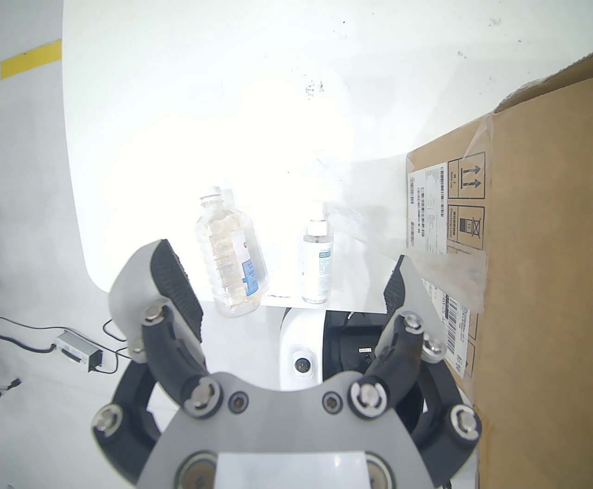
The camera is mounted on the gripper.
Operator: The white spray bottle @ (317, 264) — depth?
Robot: I'd say 299mm.
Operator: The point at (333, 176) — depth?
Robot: I'd say 308mm.
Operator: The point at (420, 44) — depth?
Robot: I'd say 260mm.
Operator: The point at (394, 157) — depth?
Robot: I'd say 292mm.
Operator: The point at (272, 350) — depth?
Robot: I'd say 1083mm.
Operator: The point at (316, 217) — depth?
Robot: I'd say 307mm.
